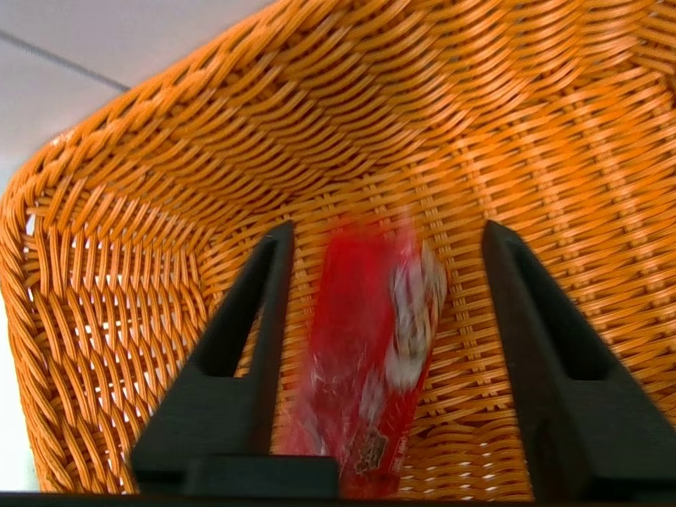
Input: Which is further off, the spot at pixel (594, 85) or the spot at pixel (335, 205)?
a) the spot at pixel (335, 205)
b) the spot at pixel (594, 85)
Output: a)
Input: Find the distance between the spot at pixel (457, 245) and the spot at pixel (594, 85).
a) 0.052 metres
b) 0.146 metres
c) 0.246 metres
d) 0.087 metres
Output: d)
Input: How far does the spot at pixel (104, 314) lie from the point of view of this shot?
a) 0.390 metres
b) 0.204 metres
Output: b)
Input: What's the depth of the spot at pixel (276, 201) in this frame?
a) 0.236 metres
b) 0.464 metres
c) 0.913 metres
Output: a)
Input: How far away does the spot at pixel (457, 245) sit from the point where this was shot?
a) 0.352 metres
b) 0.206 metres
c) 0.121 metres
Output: b)
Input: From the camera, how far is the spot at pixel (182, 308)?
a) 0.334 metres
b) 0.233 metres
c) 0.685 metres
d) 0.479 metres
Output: b)
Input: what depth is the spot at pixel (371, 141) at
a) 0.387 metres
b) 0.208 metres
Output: b)
